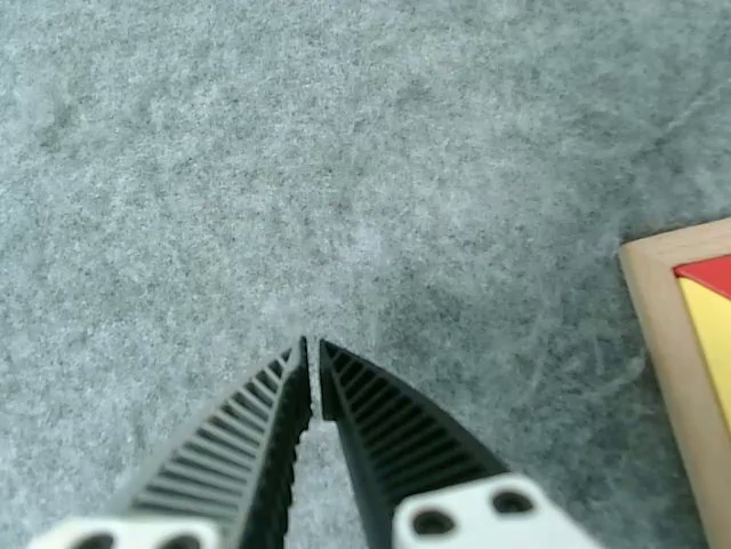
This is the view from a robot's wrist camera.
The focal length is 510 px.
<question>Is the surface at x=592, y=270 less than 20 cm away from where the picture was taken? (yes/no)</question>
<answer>yes</answer>
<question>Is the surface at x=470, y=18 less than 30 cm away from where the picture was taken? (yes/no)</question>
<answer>yes</answer>
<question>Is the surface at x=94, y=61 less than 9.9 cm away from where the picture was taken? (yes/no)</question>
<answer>no</answer>
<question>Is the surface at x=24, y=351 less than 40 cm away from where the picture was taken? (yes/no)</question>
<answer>yes</answer>
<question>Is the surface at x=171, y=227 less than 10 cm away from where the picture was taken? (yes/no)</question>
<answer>no</answer>
